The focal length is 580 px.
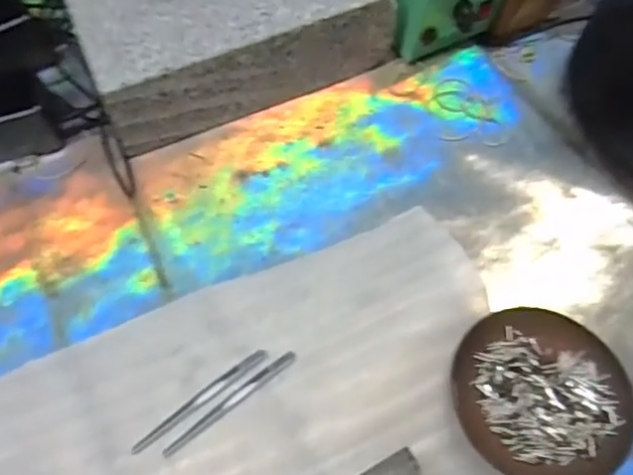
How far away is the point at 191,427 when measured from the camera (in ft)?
1.253

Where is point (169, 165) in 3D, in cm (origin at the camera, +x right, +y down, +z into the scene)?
(-12.4, -6.0, 48.7)

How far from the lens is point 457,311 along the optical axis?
0.400 m

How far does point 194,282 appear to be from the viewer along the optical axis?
1.422 feet

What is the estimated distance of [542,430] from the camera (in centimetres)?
37.2

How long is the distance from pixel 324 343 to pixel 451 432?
10.1cm

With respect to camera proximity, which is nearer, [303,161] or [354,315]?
[354,315]

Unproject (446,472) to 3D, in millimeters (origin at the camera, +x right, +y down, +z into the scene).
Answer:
(81, 147, 363)

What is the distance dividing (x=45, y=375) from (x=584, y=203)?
423 millimetres

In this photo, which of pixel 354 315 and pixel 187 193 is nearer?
pixel 354 315

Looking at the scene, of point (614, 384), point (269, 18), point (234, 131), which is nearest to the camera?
point (614, 384)

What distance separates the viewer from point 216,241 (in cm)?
45.0

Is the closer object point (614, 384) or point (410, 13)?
point (614, 384)

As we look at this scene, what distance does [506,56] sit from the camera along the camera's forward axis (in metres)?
0.557

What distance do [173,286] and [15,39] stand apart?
29.0cm

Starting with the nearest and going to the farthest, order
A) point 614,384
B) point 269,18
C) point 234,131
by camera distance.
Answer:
point 614,384, point 269,18, point 234,131

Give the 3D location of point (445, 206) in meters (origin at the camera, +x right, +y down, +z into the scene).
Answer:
(0.104, -0.025, 0.466)

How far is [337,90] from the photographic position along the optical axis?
1.701ft

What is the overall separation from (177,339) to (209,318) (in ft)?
0.086

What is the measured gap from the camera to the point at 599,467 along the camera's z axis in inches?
14.35

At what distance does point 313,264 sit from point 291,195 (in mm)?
68

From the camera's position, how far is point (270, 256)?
44.2 cm

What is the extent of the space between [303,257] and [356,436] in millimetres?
135
